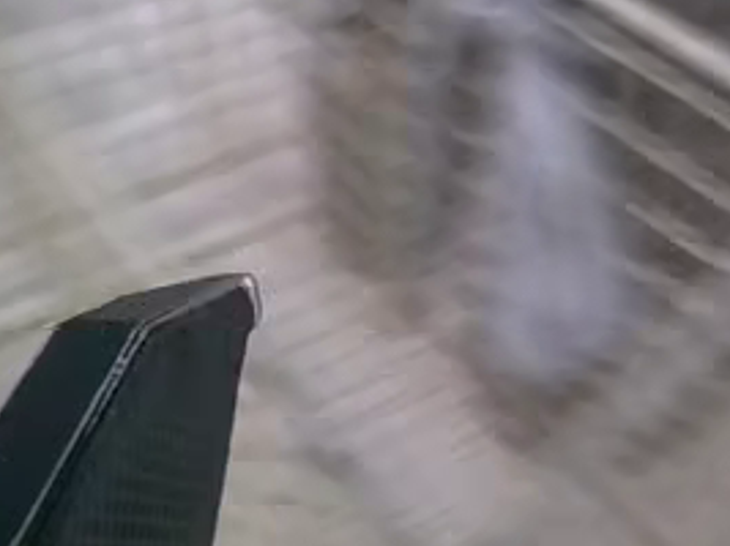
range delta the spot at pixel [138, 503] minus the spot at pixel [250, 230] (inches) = -11
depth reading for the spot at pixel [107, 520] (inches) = 3
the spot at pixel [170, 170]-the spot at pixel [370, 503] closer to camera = spot at pixel [370, 503]
